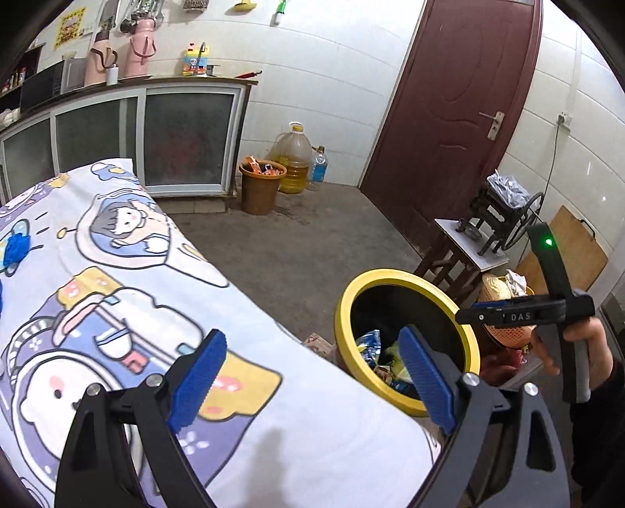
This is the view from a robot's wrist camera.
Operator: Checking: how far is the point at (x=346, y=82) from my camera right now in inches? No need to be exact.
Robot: 55 inches
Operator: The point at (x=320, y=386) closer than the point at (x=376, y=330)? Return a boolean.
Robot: true
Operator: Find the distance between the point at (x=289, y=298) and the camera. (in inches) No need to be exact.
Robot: 38 inches
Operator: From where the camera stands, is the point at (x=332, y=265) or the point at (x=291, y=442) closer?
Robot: the point at (x=291, y=442)
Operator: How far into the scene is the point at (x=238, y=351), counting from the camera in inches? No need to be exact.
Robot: 8 inches
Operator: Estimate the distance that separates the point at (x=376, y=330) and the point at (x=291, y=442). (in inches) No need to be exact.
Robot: 15 inches
